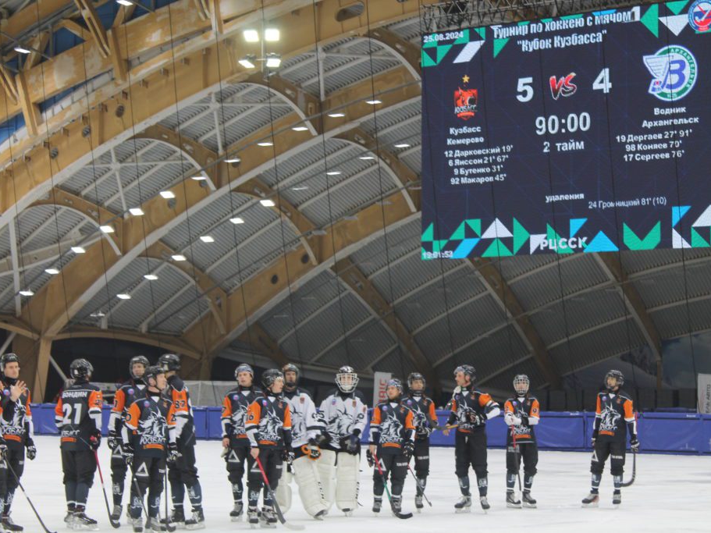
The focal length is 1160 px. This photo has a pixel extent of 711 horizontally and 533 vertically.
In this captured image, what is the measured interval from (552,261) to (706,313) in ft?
27.3

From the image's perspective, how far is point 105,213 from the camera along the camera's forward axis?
4314 centimetres

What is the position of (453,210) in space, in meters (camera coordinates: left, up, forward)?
(-2.16, 1.24, 25.61)

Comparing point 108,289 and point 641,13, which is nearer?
point 641,13

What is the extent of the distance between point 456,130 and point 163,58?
11.0m

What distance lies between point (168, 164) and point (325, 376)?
63.8ft

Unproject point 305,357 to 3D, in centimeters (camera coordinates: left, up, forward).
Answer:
(244, -446, 5682)

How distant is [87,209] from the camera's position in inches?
1672

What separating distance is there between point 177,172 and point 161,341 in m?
13.5

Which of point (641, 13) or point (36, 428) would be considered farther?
point (36, 428)

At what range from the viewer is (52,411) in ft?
119

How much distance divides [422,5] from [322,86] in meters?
7.50

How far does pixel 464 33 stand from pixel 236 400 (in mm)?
14566

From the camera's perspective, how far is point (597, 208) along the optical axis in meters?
24.6

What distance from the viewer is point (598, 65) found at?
2502 cm

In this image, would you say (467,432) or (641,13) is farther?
(641,13)

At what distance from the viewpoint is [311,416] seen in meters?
14.5

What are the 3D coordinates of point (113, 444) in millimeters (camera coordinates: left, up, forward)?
(2665, -1960, 12781)

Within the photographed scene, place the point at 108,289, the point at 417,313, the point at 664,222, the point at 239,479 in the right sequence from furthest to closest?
the point at 417,313
the point at 108,289
the point at 664,222
the point at 239,479

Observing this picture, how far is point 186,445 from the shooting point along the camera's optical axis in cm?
1312

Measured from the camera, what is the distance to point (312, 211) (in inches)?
1838

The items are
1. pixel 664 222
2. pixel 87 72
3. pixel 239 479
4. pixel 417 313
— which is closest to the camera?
pixel 239 479

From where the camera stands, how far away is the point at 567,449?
30614 mm
